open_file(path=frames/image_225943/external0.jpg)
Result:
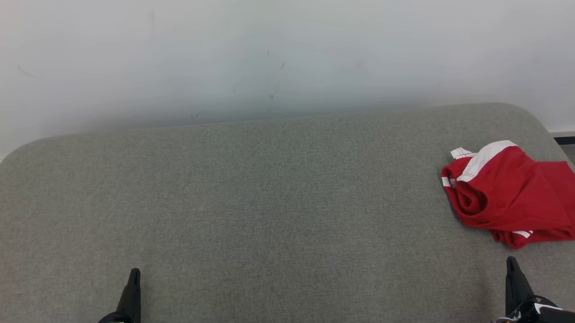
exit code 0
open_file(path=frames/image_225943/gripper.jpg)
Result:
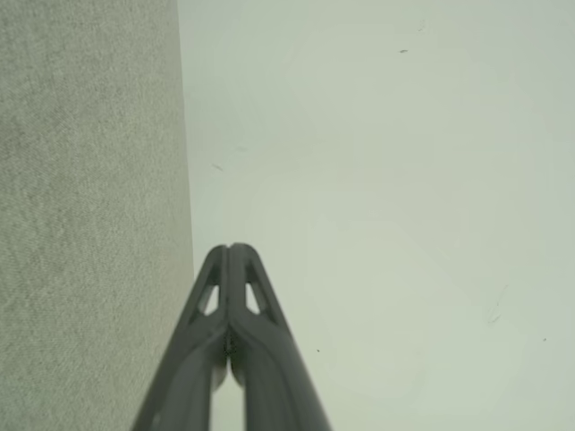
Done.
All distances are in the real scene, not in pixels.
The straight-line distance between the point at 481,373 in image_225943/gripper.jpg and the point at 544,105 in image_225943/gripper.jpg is 0.311 m.
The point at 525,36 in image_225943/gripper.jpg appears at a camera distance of 0.445 m.
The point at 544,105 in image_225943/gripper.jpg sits 0.461 m from the camera.
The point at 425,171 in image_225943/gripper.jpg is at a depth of 0.472 m.
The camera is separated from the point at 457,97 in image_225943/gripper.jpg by 0.454 m.
